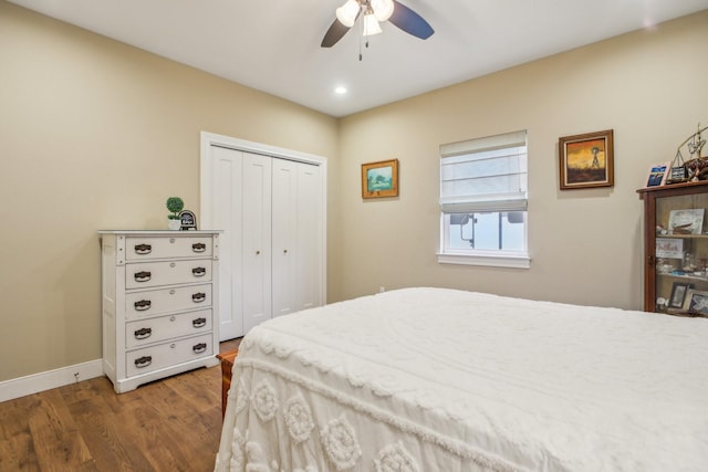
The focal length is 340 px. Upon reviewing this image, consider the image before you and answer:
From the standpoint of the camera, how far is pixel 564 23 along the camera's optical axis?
2439 millimetres

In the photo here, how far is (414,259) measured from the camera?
3746 mm

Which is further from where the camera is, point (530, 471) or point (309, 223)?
point (309, 223)

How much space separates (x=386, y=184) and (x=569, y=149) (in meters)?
1.82

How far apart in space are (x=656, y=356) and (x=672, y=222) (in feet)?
5.11

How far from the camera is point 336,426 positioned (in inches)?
38.0

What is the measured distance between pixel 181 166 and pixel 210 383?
1.86 metres

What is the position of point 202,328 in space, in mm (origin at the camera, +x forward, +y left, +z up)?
(2762, 1232, -758)

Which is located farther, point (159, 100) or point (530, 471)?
point (159, 100)

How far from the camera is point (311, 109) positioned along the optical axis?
4.13 m

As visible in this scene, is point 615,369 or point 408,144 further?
point 408,144

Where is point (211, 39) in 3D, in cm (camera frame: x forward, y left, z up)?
(264, 111, 154)

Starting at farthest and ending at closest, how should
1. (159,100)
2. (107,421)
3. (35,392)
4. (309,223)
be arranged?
1. (309,223)
2. (159,100)
3. (35,392)
4. (107,421)

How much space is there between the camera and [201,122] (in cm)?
317

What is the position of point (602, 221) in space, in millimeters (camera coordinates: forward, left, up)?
(2680, -1966, 114)

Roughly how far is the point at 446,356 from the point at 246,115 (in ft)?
10.6

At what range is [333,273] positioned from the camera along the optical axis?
443 cm

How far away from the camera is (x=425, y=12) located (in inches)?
91.2

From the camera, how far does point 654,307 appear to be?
2197mm

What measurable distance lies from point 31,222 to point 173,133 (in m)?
1.22

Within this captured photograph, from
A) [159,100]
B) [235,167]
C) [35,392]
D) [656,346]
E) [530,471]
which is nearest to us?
[530,471]

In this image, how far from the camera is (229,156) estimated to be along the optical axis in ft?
11.1

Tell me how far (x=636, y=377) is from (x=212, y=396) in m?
2.31
